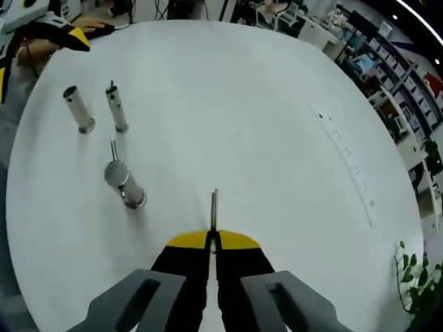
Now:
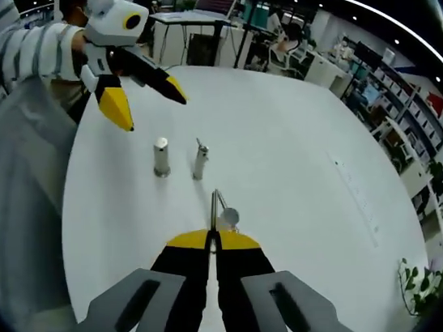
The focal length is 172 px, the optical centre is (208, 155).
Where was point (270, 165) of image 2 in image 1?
[224, 113]
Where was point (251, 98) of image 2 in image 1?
[215, 44]
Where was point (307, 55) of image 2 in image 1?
[297, 19]
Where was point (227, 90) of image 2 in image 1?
[186, 38]
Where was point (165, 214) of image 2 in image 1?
[83, 175]
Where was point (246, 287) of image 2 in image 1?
on the gripper
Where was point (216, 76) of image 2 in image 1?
[178, 27]
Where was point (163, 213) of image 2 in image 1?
[82, 175]
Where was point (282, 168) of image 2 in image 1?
[242, 116]
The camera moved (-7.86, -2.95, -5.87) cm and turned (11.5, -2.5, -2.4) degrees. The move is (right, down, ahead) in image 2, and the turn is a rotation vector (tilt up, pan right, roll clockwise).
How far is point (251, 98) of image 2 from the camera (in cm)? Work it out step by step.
In image 1: (215, 44)
Lens distortion: too large to triangulate
Depth ≈ 46.1 cm
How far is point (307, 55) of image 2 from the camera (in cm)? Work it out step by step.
In image 1: (297, 19)
Lens distortion: too large to triangulate
Depth ≈ 263.6 cm
